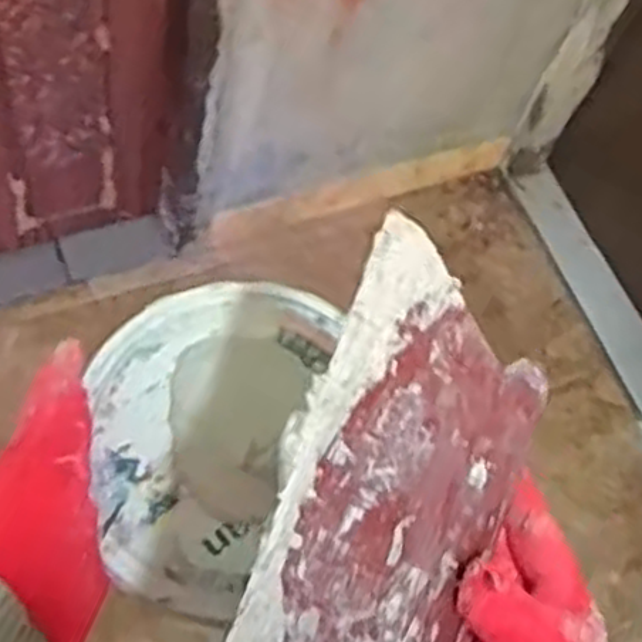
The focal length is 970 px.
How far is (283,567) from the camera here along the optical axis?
321 mm

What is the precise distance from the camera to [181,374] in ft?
1.679

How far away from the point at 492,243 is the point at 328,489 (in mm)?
1525

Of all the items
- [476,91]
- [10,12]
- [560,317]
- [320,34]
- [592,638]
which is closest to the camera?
[592,638]

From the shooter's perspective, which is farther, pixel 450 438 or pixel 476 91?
pixel 476 91

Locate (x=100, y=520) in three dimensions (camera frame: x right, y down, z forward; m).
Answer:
(-0.108, 0.097, 0.483)

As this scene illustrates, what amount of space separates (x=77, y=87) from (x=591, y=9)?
79.0cm

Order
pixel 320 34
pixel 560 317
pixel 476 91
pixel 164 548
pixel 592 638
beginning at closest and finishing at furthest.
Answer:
pixel 592 638 → pixel 164 548 → pixel 320 34 → pixel 476 91 → pixel 560 317

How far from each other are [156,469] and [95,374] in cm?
6.1

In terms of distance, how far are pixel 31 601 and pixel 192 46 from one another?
0.955 m

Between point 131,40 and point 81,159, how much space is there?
255 mm

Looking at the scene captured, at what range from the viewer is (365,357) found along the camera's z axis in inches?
13.12

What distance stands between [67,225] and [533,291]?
0.845m

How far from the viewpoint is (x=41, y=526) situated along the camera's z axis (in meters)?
0.445

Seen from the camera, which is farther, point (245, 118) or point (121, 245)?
point (121, 245)

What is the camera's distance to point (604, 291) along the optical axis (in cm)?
182.8

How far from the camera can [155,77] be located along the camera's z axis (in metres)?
1.376

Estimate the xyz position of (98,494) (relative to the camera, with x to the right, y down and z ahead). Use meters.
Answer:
(-0.109, 0.086, 0.487)

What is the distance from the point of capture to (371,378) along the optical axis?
0.337 m

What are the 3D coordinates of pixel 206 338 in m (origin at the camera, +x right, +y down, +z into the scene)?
(-0.061, 0.009, 0.521)

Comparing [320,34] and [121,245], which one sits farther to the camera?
[121,245]

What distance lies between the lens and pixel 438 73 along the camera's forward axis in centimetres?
153.5

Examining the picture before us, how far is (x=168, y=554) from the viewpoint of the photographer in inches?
19.05
